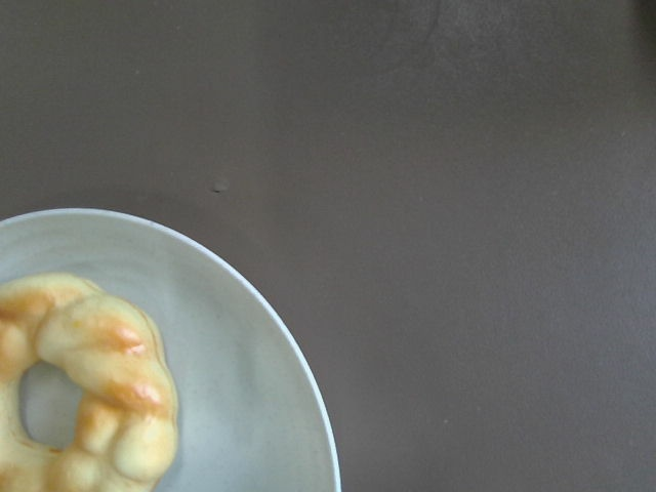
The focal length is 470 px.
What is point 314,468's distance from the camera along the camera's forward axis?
171mm

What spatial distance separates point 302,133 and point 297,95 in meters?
0.016

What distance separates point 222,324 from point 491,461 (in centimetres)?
11.5

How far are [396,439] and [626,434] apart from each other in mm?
83

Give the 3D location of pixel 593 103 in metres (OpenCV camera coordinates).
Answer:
(0.100, -0.053, 0.178)

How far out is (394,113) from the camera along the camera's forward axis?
0.189m

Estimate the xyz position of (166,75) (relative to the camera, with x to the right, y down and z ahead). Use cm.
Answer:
(-7.0, -7.3, 20.4)

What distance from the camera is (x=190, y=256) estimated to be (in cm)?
18.4

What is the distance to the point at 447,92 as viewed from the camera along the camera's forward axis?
0.186m

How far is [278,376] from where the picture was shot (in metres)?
0.179

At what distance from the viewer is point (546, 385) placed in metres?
0.175

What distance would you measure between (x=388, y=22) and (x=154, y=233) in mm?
126

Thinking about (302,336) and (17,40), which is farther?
(17,40)

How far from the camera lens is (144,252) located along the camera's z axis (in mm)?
190

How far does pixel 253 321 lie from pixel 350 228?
5.2 centimetres

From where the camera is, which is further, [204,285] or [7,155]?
[7,155]

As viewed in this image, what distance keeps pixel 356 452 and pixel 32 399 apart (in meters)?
0.140

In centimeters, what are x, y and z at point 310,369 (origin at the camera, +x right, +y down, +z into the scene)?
(-0.7, 4.6, 17.3)

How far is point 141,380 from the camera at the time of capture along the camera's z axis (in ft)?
0.573

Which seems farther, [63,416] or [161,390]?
[63,416]

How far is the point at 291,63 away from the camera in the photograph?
0.196m
